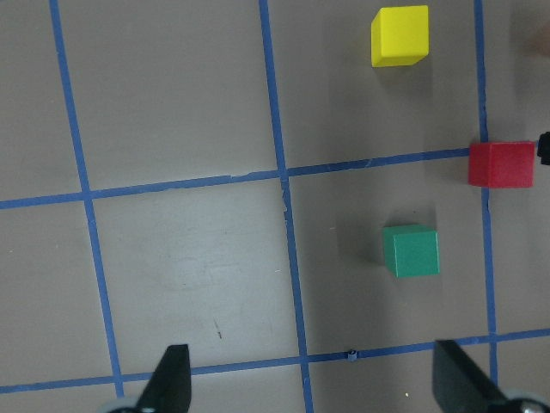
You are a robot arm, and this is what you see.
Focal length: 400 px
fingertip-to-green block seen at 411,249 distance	31.1 cm
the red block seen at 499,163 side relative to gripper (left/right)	Right
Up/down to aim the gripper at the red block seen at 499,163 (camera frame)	Up
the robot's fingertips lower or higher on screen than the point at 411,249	Lower
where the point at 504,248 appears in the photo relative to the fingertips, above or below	Above
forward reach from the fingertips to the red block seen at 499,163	27.4 cm
